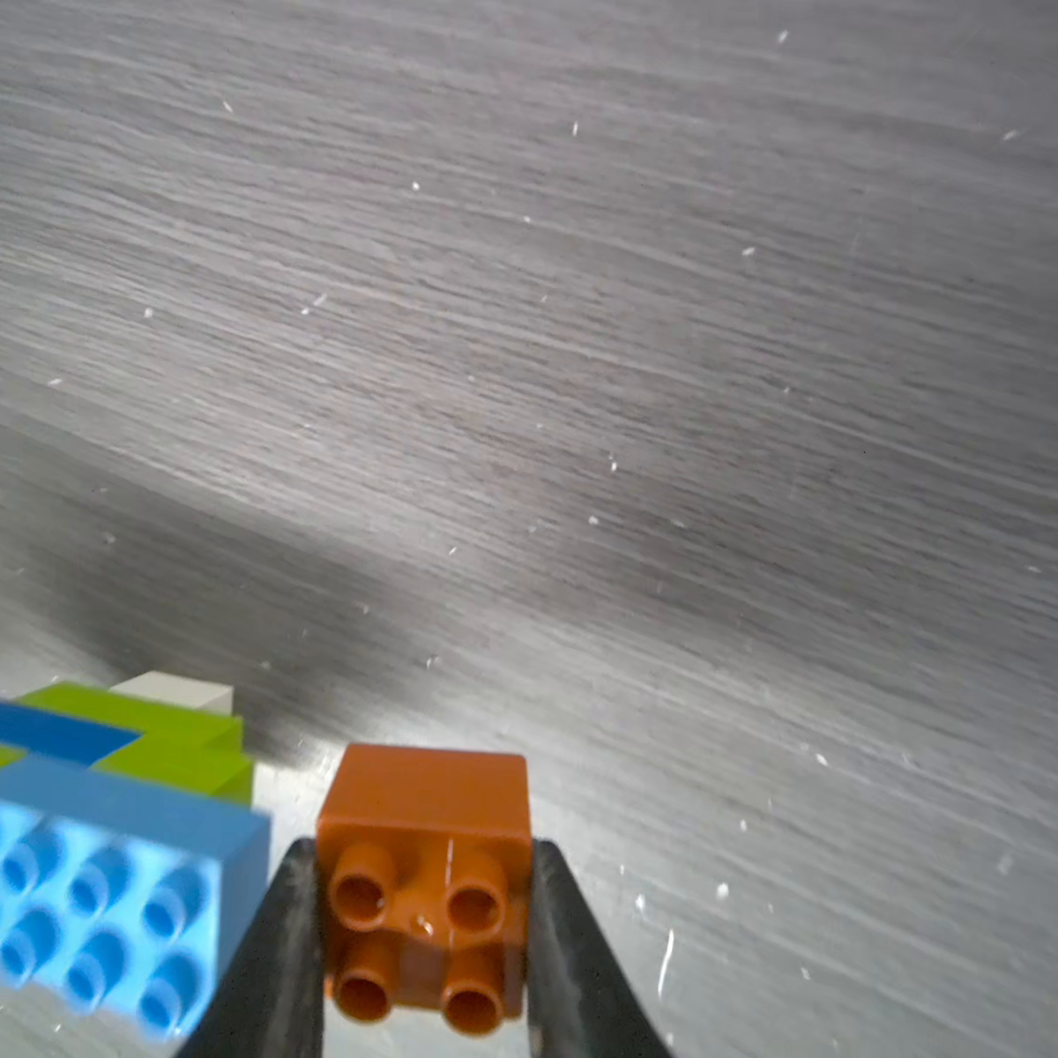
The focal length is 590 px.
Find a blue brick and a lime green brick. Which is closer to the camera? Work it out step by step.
Blue brick: at (107, 875), depth ≈ 10.8 cm
Lime green brick: at (219, 733), depth ≈ 15.7 cm
Depths: 10.8 < 15.7
Closer to the camera: blue brick
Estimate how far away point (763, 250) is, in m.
0.144
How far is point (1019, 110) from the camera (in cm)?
13.0
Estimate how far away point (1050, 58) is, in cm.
12.8
